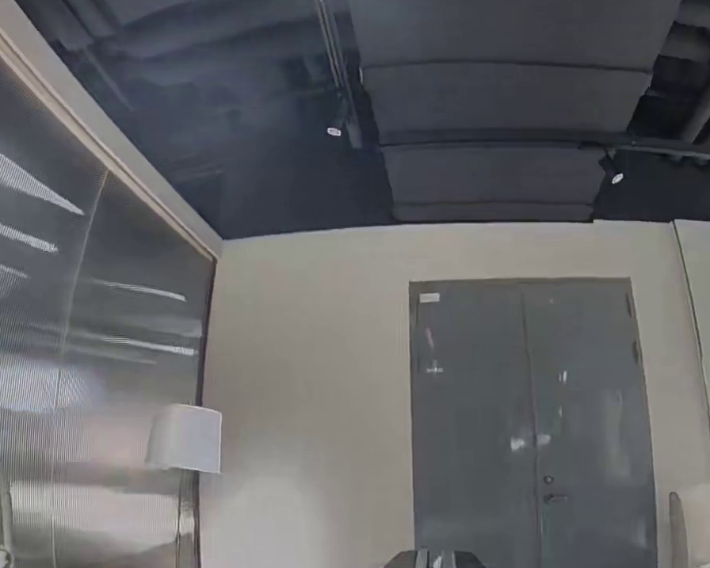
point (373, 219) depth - 3.1m
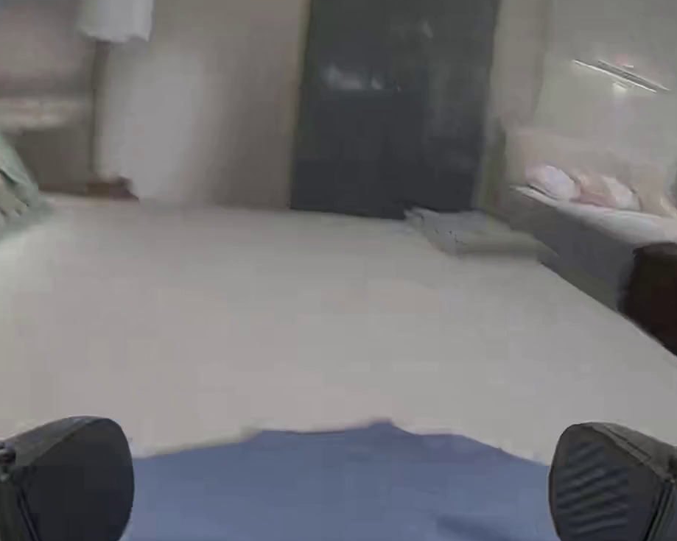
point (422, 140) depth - 2.9m
